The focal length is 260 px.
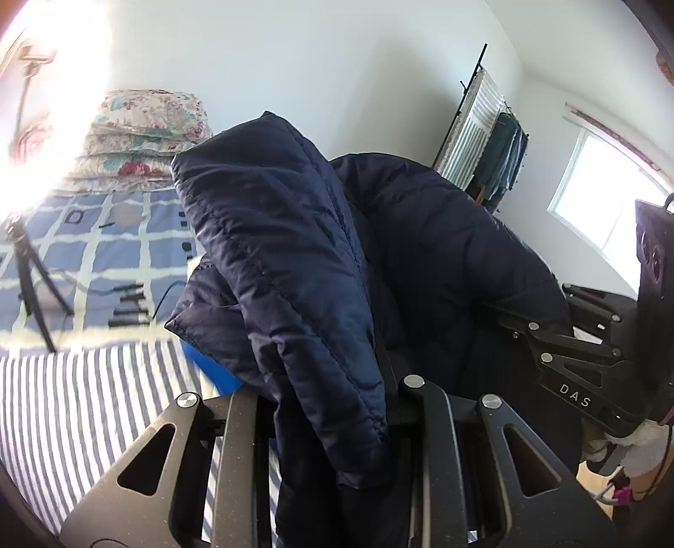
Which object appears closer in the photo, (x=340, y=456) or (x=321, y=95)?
(x=340, y=456)

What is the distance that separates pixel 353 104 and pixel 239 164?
60.03 inches

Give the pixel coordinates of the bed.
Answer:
(84, 405)

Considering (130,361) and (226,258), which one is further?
(130,361)

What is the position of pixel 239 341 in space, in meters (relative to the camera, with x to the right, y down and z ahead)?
(-0.030, 0.023, 0.079)

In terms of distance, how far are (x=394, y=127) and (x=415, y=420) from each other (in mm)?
1802

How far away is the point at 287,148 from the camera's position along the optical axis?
0.097m

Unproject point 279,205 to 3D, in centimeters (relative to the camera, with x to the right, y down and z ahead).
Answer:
(-1.7, -2.1, 8.2)

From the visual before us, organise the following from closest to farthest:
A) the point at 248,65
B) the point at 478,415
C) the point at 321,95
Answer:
the point at 478,415 → the point at 248,65 → the point at 321,95

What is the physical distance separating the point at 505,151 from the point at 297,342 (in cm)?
246.3

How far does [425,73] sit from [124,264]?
1.892 meters

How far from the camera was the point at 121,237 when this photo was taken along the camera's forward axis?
0.520 metres

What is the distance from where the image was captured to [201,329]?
83mm

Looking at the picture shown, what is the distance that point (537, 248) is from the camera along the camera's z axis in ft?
8.187

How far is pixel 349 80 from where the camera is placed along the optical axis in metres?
1.180

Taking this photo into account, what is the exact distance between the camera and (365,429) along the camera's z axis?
0.063 metres

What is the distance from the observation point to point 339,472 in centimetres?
6.4

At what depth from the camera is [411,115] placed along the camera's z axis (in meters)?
1.510
